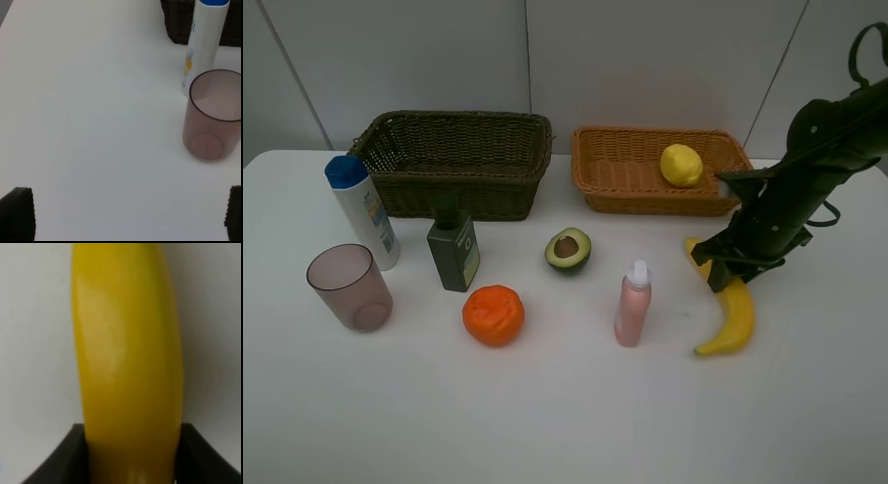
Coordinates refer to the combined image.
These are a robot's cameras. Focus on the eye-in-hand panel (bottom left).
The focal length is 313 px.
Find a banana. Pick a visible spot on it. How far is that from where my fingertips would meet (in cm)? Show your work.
Where the fingertips would meet: pixel (136, 441), depth ≈ 12.0 cm
Banana: pixel (127, 353), depth ≈ 8.7 cm
Forward = object depth - fingertip depth = 8.7 - 12.0 = -3.3 cm
Right of the fingertips ≈ -0.4 cm
Down from the fingertips ≈ -3.3 cm
Total distance = sqrt(forward^2 + right^2 + down^2) = sqrt((-3.3)^2 + (-0.4)^2 + (-3.3)^2) = 4.7 cm
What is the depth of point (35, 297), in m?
0.120
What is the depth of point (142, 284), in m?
0.085
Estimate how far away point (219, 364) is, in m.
0.120
